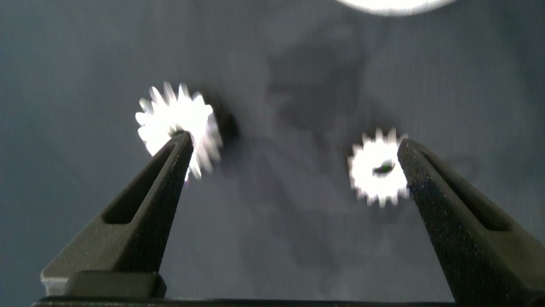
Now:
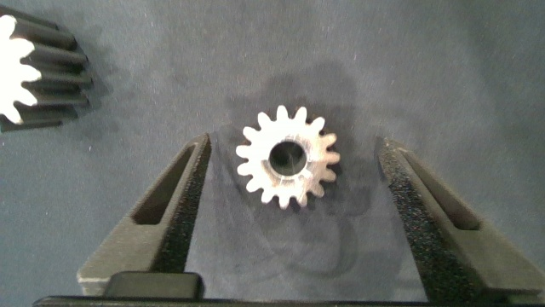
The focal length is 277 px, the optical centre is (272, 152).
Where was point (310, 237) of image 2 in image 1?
[391, 210]
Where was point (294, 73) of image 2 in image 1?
[378, 99]
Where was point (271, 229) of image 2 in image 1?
[362, 207]
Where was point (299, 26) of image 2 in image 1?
[381, 65]
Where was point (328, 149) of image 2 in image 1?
hidden
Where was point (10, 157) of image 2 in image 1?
hidden
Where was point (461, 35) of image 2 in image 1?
[509, 57]
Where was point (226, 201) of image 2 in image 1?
[330, 190]
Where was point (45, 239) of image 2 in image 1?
[206, 223]
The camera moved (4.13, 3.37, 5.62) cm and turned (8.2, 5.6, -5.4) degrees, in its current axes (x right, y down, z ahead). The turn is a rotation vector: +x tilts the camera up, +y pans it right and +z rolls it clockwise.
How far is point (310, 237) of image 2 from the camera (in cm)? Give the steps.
Match in image 1: (391, 210)
Lens distortion: small
Without the rotation = (391, 210) rotated by (-8.2, -5.6, 5.4) degrees = (357, 260)
Shift in x = 357 - 310 = 47 px
Pixels from centre = 357 - 272 = 85 px
Depth = (focal length * move right - pixels from centre * move ahead) / shift = (277 * 4.13 - 85 * 5.62) / 47 = (1144.01 - 477.7) / 47 = 666.31 / 47 = 14.2 cm
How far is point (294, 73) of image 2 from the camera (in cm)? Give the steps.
Match in image 1: (378, 99)
Lens distortion: small
Without the rotation = (378, 99) rotated by (-8.2, -5.6, 5.4) degrees = (349, 149)
Shift in y = 149 - 73 = 76 px
Pixels from centre = 149 - 152 = -3 px
Depth = (focal length * move down - pixels from centre * move ahead) / shift = (277 * 3.37 - (-3) * 5.62) / 76 = (933.49 - (-16.86)) / 76 = 950.35 / 76 = 12.5 cm
